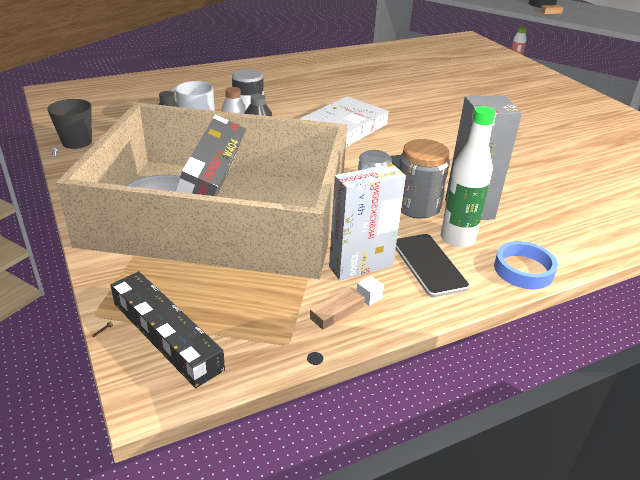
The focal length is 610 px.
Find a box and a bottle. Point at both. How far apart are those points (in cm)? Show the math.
Box: at (211, 158), depth ≈ 93.6 cm
Bottle: at (469, 183), depth ≈ 94.1 cm
Gap across the image ≈ 40.1 cm
Depth gap = 94.1 - 93.6 = 0.5 cm
Straight-line distance = √(gap across the image² + depth gap²) = √(40.1² + 0.5²) = 40.1 cm
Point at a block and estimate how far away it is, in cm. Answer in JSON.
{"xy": [337, 308], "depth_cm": 85.2}
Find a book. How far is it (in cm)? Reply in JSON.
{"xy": [352, 115], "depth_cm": 134.0}
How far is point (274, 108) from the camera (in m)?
1.43
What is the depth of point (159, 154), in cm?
118.1
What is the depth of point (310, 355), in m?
0.80
